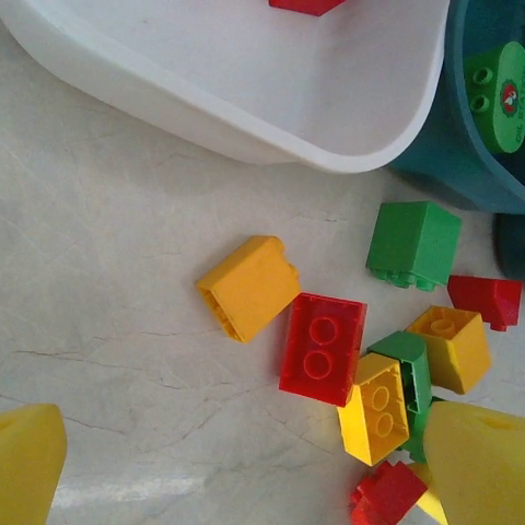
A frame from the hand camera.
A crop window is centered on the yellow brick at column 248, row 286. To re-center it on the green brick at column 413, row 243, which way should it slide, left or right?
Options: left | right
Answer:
right
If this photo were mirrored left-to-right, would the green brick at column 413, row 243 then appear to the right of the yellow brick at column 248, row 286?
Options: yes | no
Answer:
no
